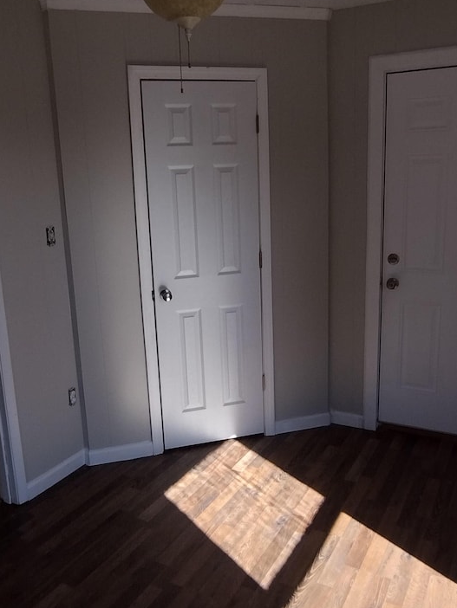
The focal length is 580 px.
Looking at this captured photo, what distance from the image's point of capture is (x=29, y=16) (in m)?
2.62

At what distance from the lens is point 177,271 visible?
3.07m

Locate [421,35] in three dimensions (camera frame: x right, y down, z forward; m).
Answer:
(0.97, -1.35, 2.91)

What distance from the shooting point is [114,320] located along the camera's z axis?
119 inches

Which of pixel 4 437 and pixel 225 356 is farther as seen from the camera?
pixel 225 356

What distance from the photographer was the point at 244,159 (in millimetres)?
3052

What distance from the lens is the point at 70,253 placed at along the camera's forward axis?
2886 mm

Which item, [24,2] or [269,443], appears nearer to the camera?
[24,2]

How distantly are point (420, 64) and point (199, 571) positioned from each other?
2.61m

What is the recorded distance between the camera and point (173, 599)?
7.07ft

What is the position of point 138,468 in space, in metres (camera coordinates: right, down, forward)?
(-0.48, 0.89, 3.09)

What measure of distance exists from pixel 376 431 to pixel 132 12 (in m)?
2.63

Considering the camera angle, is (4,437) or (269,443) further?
(269,443)

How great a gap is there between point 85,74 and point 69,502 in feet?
6.79

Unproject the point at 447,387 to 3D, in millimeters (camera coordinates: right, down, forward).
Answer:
(1218, 466, 3235)

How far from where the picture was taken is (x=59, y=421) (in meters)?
2.96

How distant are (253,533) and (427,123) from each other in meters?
2.20

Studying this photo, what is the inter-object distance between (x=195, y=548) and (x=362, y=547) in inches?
27.3

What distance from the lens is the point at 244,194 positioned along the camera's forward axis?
3090 mm

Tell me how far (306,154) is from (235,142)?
1.38ft

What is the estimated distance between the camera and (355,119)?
3132 mm
